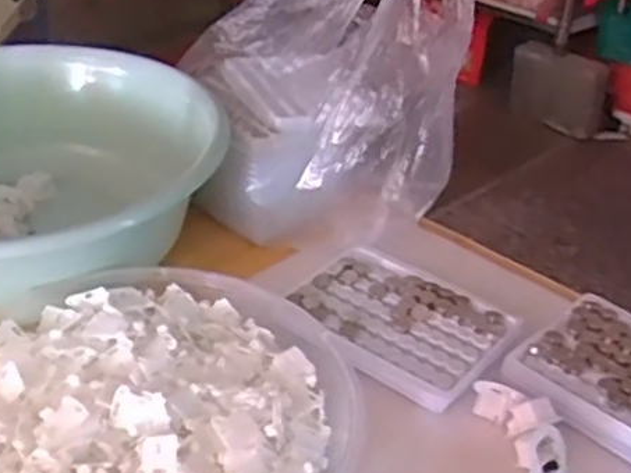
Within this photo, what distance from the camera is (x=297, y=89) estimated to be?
2.076 feet

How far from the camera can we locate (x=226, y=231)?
65.7 cm

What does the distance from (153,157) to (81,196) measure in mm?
75

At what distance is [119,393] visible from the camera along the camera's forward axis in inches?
16.89

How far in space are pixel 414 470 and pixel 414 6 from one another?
281 millimetres

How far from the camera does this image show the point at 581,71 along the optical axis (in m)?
2.49

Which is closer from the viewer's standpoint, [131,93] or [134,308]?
[134,308]

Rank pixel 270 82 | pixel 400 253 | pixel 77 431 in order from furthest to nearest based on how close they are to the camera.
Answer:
pixel 270 82
pixel 400 253
pixel 77 431

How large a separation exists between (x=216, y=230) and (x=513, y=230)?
150.1 cm

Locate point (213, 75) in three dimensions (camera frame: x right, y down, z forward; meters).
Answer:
(-0.084, -0.132, 0.698)

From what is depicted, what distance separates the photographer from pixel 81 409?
1.395 ft

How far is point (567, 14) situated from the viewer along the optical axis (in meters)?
2.45

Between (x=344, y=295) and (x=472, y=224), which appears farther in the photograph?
(x=472, y=224)

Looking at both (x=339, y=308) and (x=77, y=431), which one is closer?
(x=77, y=431)

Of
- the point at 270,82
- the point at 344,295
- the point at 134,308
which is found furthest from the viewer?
the point at 270,82

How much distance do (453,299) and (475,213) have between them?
5.040 feet

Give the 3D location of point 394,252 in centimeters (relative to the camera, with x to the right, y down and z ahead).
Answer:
(5.6, 1.1, 60.2)

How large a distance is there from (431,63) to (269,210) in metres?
0.15

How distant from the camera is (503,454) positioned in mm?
457

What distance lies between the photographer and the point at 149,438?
0.41 m

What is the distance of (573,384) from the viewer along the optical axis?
0.48 m

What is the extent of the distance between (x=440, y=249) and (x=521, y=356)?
153 millimetres

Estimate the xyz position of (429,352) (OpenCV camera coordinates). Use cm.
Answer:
(6.8, 7.0, 50.8)
